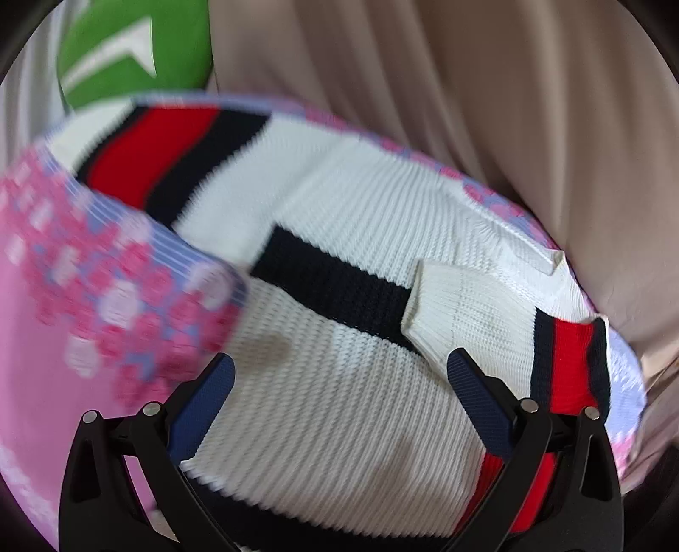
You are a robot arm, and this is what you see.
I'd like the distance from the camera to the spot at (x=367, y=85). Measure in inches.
11.3 in, roughly.

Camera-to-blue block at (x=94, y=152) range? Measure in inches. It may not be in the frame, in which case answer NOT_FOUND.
NOT_FOUND

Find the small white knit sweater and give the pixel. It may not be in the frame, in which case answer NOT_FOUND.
(x=340, y=404)

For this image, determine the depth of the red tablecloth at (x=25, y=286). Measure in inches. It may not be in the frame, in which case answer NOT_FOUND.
NOT_FOUND

